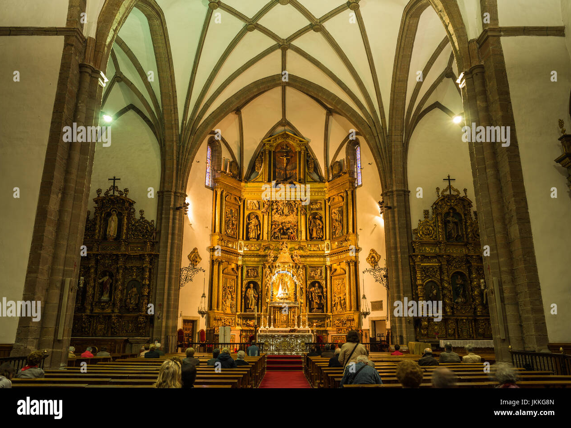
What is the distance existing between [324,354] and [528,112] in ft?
25.8

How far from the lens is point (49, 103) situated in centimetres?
994

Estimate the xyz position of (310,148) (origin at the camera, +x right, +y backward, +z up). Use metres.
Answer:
(1.58, -27.25, 4.09)

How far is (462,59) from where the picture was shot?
1106cm

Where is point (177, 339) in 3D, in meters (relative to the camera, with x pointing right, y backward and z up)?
(-4.72, -18.88, -5.45)

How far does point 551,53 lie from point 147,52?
15126 millimetres

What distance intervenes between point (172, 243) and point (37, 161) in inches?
401

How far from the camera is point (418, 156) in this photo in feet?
67.4

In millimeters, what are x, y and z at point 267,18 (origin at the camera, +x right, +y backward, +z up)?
(-786, -19048, 8587)

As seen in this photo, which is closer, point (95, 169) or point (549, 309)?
point (549, 309)

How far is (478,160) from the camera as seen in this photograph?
33.5ft

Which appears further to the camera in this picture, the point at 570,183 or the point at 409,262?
the point at 409,262

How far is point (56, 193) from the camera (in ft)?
31.2

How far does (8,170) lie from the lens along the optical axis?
9.51 m

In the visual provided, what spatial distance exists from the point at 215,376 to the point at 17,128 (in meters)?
7.50

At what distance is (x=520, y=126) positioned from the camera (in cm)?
986

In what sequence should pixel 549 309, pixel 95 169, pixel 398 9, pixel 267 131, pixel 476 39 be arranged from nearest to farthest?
pixel 549 309 < pixel 476 39 < pixel 398 9 < pixel 95 169 < pixel 267 131

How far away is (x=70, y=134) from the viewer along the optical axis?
32.7ft

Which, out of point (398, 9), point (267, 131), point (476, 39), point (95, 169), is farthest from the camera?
point (267, 131)

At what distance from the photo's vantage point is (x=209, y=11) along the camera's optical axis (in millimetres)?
18080

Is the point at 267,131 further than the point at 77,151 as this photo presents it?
Yes

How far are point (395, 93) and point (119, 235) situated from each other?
14.1 metres

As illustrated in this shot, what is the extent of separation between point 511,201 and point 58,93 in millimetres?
10456
